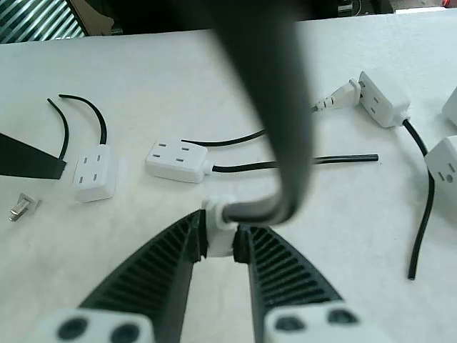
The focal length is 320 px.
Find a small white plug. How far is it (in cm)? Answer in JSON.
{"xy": [96, 174], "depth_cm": 25.9}
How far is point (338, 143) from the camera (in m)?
0.27
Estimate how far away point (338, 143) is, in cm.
27.1
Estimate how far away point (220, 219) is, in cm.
12.5
